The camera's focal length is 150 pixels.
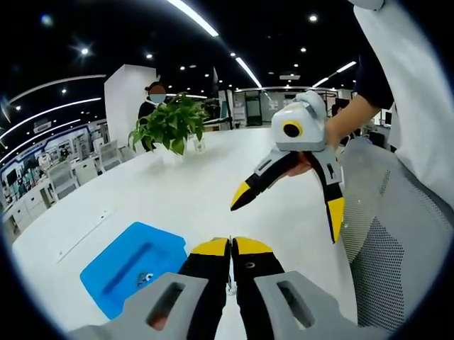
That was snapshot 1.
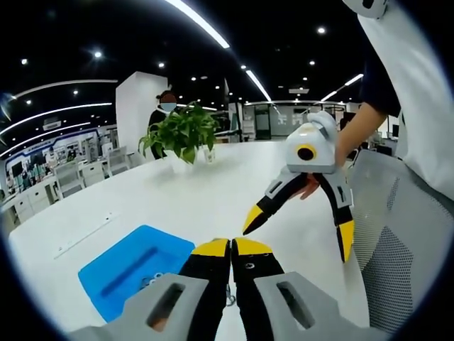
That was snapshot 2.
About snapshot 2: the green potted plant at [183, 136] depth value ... 61 cm.
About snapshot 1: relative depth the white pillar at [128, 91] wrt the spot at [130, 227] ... 203 cm.
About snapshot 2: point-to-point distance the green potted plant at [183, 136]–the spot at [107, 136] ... 569 cm.
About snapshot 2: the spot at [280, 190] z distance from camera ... 22 cm.
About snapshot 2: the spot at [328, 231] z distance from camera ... 23 cm.
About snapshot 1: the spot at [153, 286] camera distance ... 4 cm.
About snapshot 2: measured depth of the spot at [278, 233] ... 26 cm.
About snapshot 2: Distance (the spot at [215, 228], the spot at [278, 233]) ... 13 cm.
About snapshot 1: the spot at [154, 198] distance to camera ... 41 cm.
